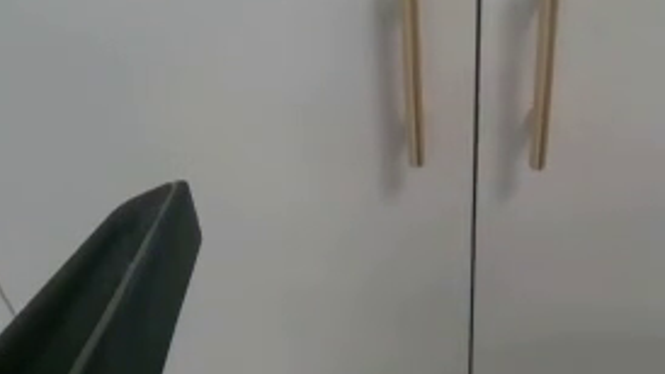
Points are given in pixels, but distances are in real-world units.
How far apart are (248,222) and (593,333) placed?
0.984 feet

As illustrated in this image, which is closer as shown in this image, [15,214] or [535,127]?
[535,127]

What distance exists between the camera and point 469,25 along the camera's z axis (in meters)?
0.465

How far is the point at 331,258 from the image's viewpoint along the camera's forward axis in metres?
0.604

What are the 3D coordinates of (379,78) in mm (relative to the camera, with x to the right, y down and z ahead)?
(30, -67, 495)

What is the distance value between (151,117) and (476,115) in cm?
21.1

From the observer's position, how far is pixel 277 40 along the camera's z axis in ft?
1.594

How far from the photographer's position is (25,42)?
50.7 cm

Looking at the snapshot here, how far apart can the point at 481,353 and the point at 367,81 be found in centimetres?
29.0

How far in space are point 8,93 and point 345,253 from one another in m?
0.249

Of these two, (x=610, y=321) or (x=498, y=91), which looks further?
(x=610, y=321)

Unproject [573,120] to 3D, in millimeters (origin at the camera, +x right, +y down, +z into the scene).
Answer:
(157, -44, 502)

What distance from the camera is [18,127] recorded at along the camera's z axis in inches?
21.73

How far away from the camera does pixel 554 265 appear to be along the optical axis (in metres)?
0.590

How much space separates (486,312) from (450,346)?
5.5cm

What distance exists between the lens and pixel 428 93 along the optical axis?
49.9 cm

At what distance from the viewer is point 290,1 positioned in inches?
18.42

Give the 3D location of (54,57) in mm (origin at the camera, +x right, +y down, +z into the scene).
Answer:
(-168, -79, 513)

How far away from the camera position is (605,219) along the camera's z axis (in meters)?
0.554

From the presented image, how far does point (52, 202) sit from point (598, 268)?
40.7cm
